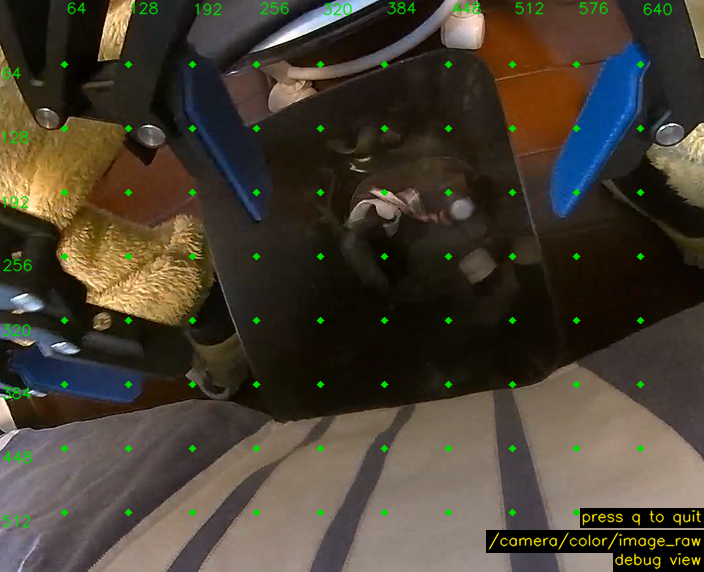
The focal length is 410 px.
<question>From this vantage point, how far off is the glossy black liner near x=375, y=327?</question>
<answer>Approximately 23.3 centimetres.</answer>
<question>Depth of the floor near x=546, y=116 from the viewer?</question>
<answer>Roughly 39.5 centimetres from the viewpoint.</answer>
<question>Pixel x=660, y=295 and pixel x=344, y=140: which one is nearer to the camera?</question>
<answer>Pretty sure it's pixel x=344, y=140.</answer>
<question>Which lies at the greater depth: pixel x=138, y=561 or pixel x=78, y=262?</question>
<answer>Pixel x=78, y=262 is farther.</answer>
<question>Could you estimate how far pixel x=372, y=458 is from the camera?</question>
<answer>I'd estimate 15.7 centimetres.</answer>
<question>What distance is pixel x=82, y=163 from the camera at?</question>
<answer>Roughly 25.1 centimetres.</answer>
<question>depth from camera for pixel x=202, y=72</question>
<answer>About 7.1 centimetres.</answer>
